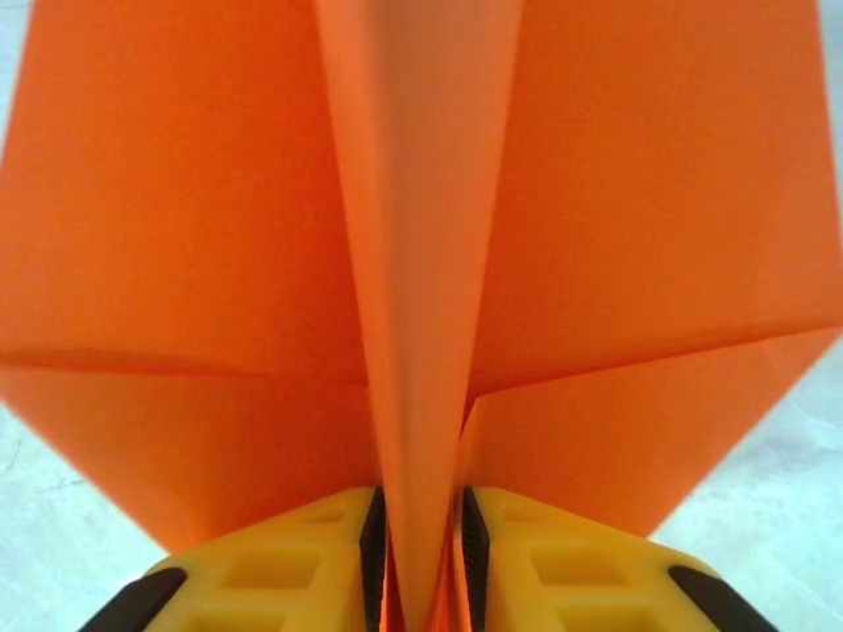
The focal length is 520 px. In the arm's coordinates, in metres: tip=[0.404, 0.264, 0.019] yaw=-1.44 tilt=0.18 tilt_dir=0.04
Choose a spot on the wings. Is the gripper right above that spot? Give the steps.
Wings: pixel (632, 198)
Where the gripper would land: (423, 513)
Gap right in the image ≈ 0.032 m
Gap up in the image ≈ 0.055 m
Image right, in the arm's axes = (cos(yaw), sin(yaw)) = (cos(-1.44), sin(-1.44)) = (0.130, -0.991)
Image up, in the arm's axes = (-sin(yaw), cos(yaw)) = (0.991, 0.130)
Move = gap right * image right + gap up * image up = 0.032 * (0.130, -0.991) + 0.055 * (0.991, 0.130) = (0.059, -0.025) m
Goal = tip + move = (0.404, 0.264) + (0.059, -0.025) = (0.463, 0.239) m
Length of the move = sqrt(0.059^2 + (-0.025)^2) = 0.064 m
Lined up (within 0.02 m)? 0.064 >= 0.02, so no
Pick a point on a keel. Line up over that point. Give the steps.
Keel: pixel (419, 395)
Where the gripper would land: (423, 513)
Gap right in the image ≈ 0.000 m
Gap up in the image ≈ 0.027 m
Image right, in the arm's axes = (cos(yaw), sin(yaw)) = (cos(-1.44), sin(-1.44)) = (0.130, -0.991)
Image up, in the arm's axes = (-sin(yaw), cos(yaw)) = (0.991, 0.130)
Move = gap right * image right + gap up * image up = 0.000 * (0.130, -0.991) + 0.027 * (0.991, 0.130) = (0.027, 0.004) m
Goal = tip + move = (0.404, 0.264) + (0.027, 0.004) = (0.431, 0.268) m
Length of the move = sqrt(0.027^2 + 0.004^2) = 0.027 m
Lined up to begin with (within 0.02 m)? 0.027 >= 0.02, so no
